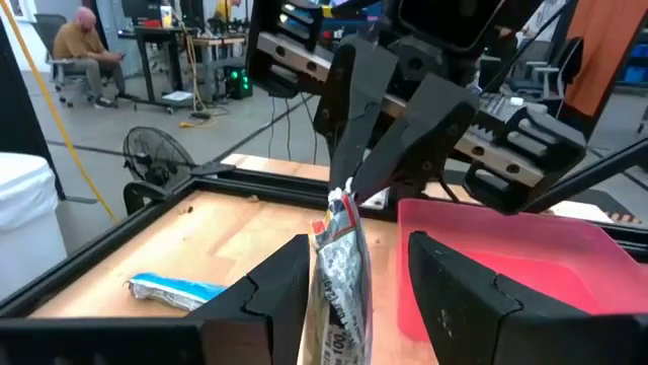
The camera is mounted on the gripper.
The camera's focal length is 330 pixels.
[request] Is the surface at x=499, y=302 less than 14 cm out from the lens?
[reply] Yep
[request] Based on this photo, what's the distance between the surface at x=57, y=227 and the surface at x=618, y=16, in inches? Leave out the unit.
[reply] 174.8
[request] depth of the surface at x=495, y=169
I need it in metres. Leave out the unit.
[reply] 0.174
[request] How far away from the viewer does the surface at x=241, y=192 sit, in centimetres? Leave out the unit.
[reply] 57.3
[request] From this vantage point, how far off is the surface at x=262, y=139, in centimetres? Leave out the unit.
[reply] 327.0
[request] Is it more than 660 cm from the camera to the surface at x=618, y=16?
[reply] Nope
